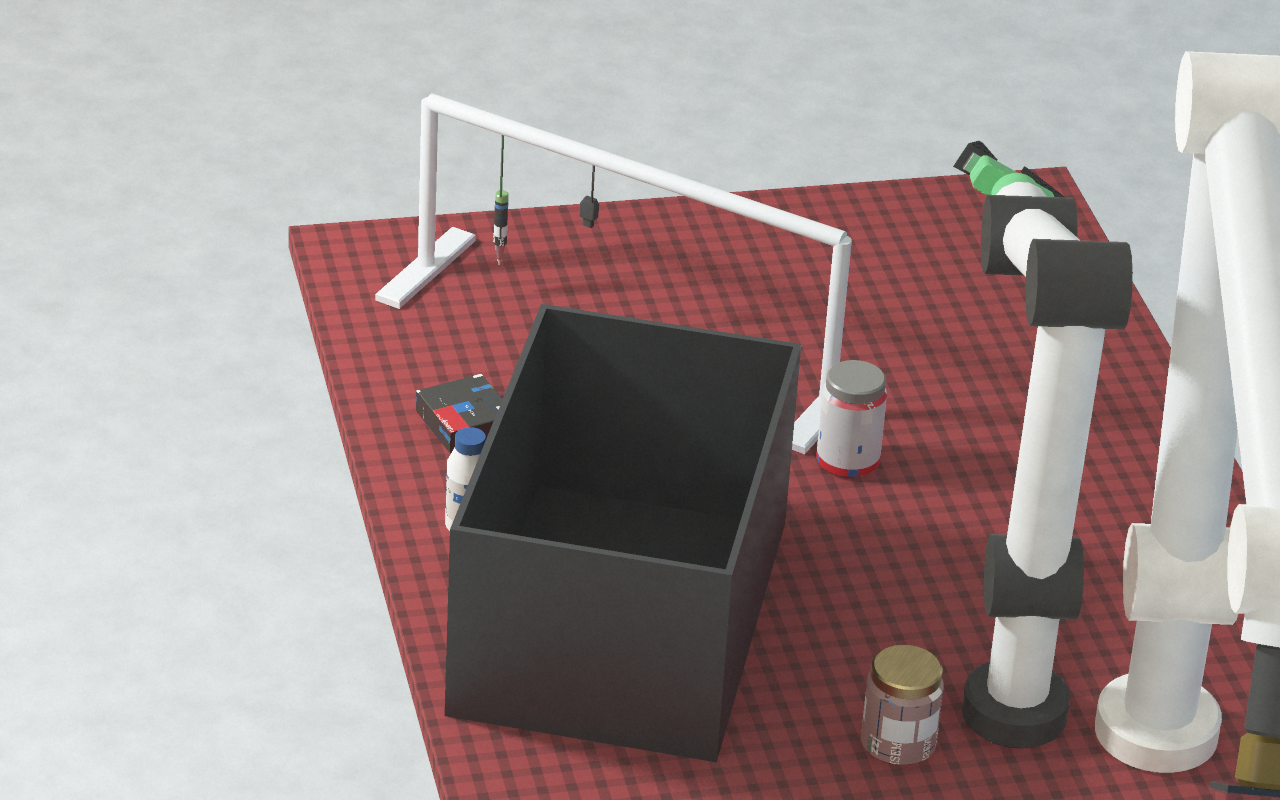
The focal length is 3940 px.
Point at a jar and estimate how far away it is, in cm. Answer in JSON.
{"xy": [852, 419], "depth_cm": 399.0}
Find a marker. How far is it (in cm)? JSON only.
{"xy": [500, 223], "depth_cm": 422.2}
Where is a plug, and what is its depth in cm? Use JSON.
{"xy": [589, 211], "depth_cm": 415.0}
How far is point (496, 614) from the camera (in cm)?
361.6
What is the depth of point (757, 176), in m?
6.168
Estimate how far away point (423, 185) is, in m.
4.238
